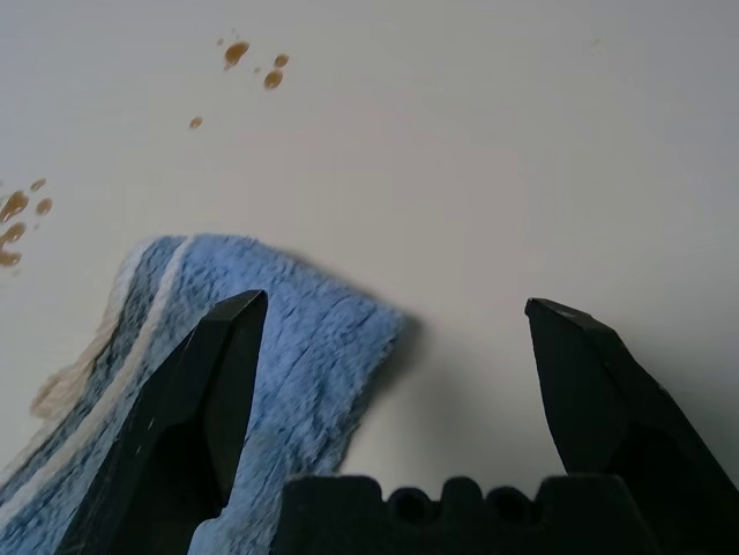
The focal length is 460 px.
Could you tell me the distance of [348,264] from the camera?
207mm

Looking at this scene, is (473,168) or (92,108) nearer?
(473,168)

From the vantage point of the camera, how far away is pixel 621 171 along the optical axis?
0.621 feet

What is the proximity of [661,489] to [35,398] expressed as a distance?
260 mm

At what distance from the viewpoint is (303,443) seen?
0.537ft

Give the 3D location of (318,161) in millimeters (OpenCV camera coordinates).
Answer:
(-23, -60, 236)

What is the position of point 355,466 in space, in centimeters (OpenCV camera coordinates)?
(-0.3, 7.1, 17.0)

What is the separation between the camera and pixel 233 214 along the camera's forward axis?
23.7cm

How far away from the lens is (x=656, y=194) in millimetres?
181

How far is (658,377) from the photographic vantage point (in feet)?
0.514

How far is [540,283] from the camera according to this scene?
0.590ft

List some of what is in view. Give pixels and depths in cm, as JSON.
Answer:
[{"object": "rag", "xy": [276, 370], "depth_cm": 17.1}]

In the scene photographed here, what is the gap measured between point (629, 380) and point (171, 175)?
253mm

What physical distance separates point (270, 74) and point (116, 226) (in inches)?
5.03

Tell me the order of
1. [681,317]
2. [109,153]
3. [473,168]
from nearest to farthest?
[681,317]
[473,168]
[109,153]

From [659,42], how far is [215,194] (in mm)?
231

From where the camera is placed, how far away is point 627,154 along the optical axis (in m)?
0.192
